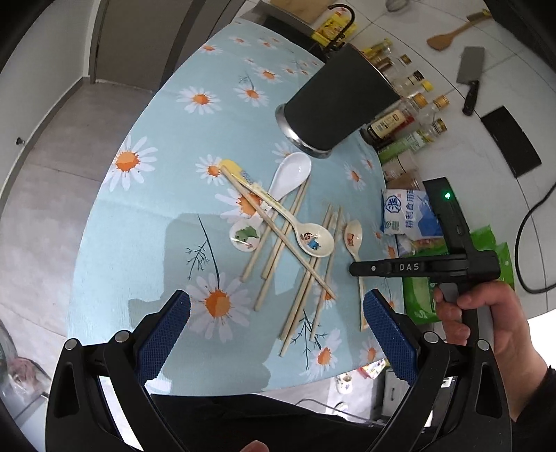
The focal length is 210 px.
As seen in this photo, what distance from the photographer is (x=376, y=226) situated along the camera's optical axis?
360mm

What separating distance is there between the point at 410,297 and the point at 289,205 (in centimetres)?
29.6

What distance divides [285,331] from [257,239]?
0.306ft

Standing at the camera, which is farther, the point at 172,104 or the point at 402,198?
the point at 402,198

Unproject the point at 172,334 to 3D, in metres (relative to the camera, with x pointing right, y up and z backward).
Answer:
(-0.050, -0.048, -0.084)

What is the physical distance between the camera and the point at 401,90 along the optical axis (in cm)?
43.8

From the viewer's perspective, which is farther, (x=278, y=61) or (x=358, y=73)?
(x=278, y=61)

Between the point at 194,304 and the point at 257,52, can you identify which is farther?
the point at 257,52

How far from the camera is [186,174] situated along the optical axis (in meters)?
0.188

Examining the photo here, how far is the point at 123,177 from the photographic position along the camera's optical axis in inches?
5.91

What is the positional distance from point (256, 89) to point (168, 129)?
0.612ft

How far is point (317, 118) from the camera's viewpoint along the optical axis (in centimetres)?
26.2

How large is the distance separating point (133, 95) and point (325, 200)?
5.227ft

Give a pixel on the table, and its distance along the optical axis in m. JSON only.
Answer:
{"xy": [156, 215], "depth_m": 0.161}

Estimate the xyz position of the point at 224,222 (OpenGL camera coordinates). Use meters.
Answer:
(-0.052, 0.010, -0.197)

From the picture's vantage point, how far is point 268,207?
0.226 meters

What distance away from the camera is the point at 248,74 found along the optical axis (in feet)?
0.994

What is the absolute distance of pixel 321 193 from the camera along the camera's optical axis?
29.4cm
